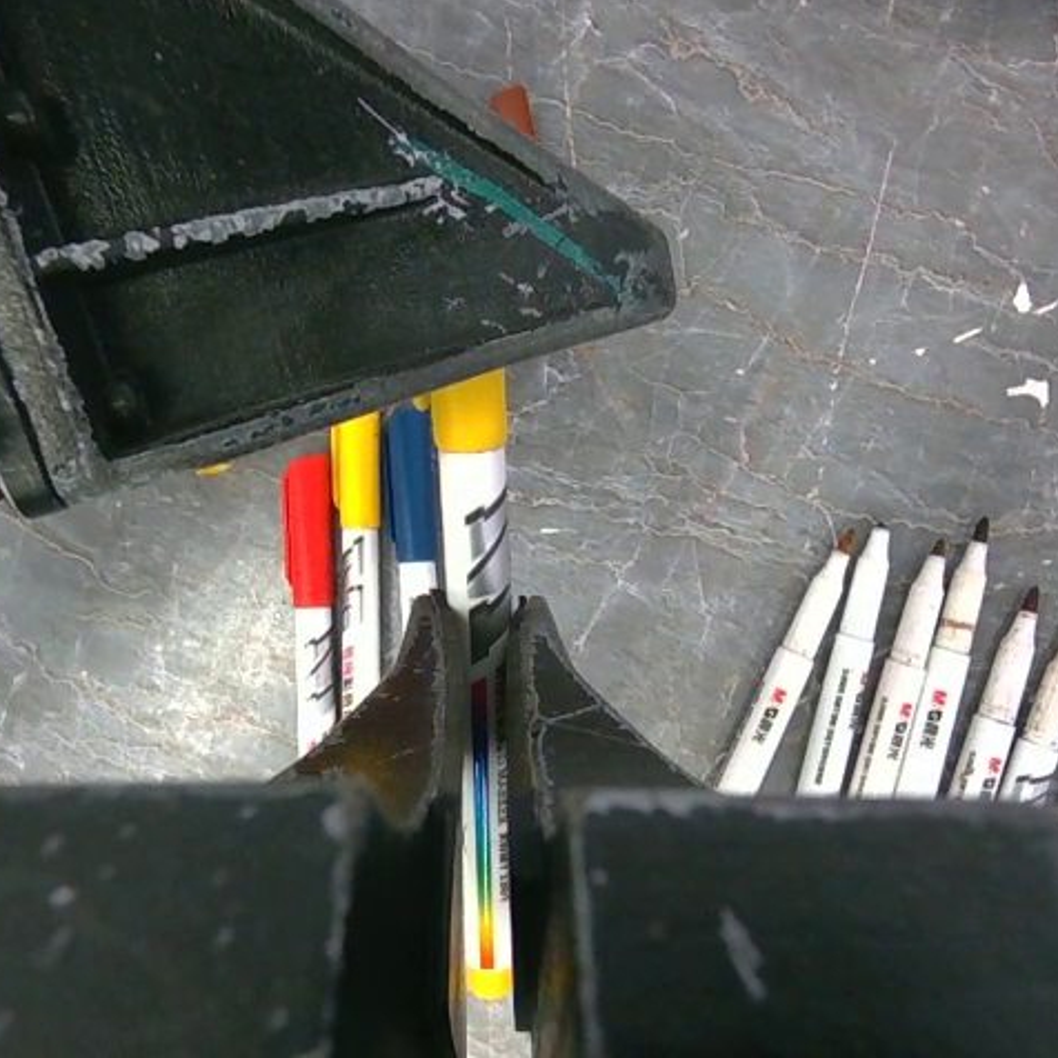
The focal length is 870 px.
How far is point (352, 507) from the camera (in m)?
0.234
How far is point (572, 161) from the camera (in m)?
0.243
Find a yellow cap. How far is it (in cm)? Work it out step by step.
Pixel: (467, 405)
Opposite edges: (431, 417), (506, 410)
Apparent size = sqrt((506 - 431)^2 + (417 - 410)^2) = 75 px
Real size ≈ 1.1 cm
Depth = focal length * real size / apparent size = 870 * 1.1 / 75 = 12.8 cm
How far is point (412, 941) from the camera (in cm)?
4.9
